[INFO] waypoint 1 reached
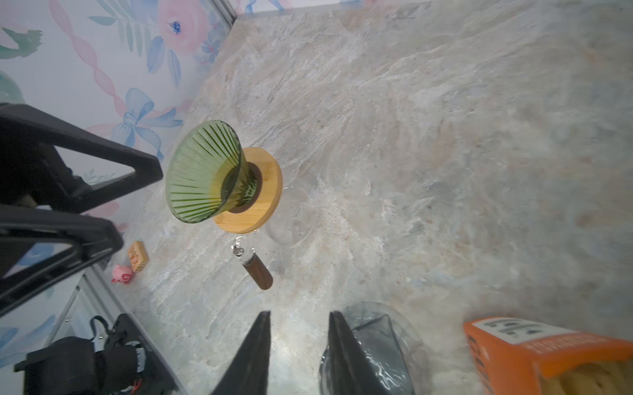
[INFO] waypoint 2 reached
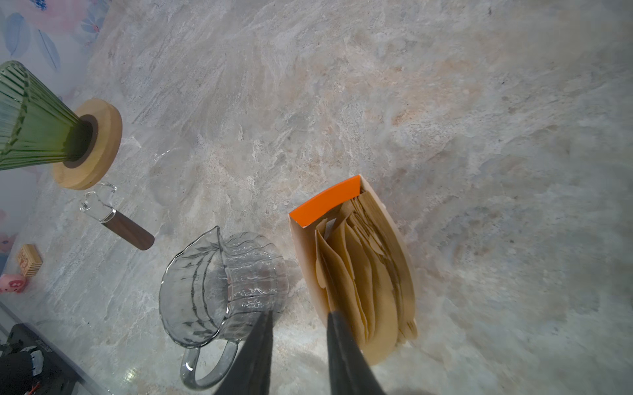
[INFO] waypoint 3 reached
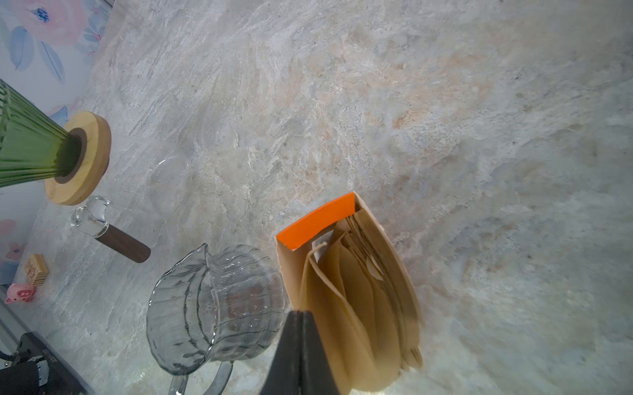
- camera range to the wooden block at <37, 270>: 43 cm
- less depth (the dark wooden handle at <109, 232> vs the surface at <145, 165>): the dark wooden handle at <109, 232>
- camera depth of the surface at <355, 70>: 27 cm
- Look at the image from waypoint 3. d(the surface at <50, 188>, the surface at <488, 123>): 46 cm
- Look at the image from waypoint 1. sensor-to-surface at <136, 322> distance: 44 cm
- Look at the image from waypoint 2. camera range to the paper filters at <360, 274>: 16 cm
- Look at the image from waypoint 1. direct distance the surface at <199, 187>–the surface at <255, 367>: 22 cm
